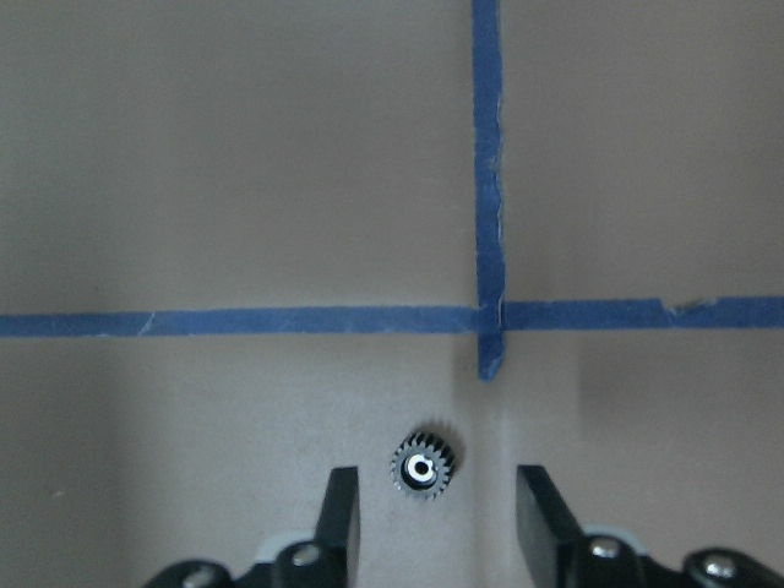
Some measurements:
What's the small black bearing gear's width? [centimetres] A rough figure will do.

2 cm

